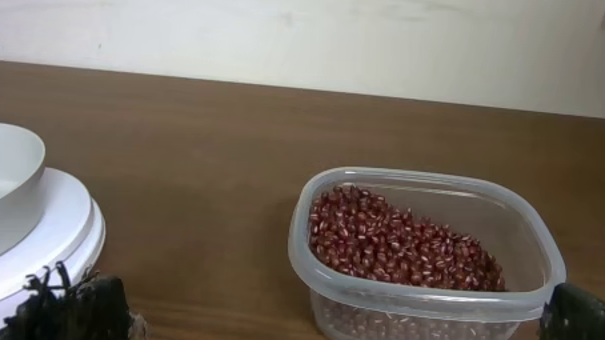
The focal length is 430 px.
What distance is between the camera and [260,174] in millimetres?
435

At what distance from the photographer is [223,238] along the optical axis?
1.174 feet

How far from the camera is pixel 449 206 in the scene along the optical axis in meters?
0.315

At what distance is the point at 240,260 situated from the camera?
338 millimetres

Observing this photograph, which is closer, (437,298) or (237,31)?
(437,298)

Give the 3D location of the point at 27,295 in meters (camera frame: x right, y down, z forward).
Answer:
(-0.162, 0.074, 0.275)

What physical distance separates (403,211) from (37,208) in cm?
24.7

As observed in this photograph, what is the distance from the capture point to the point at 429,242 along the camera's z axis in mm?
280

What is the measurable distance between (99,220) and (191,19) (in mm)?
356

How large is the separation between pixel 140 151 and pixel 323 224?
265mm

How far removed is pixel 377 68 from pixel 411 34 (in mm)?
66

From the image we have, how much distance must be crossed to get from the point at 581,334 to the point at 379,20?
0.541 m

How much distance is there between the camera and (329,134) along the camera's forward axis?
1.682ft

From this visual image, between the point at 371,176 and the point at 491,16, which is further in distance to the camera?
the point at 491,16

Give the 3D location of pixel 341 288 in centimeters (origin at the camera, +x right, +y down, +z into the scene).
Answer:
(2.1, 6.1, 22.6)

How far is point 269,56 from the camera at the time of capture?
2.001 ft

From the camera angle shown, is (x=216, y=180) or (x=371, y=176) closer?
(x=371, y=176)

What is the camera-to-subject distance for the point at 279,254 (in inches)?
13.59

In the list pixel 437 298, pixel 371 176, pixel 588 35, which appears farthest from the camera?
pixel 588 35

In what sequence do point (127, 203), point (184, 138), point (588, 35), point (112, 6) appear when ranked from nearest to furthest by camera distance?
point (127, 203), point (184, 138), point (588, 35), point (112, 6)

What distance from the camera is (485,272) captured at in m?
0.262

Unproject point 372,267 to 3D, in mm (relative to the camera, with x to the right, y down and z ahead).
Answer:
(41, 56, 253)

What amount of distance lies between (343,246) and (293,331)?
0.070 meters
